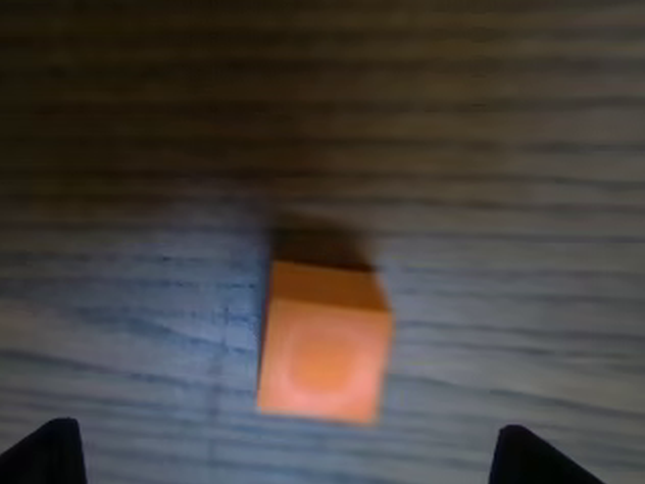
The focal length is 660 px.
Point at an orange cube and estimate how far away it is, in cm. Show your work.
Location: (327, 337)
Endpoints: (265, 336), (389, 351)
Apparent span = sqrt((389 - 265)**2 + (351 - 336)**2) = 125 px
True span ~ 2.5 cm
Distance from the camera = focal length * true span / apparent span = 660 * 2.5 / 125 = 13.2 cm
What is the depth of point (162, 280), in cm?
16.0
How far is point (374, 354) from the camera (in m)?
0.14
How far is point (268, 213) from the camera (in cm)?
15.5
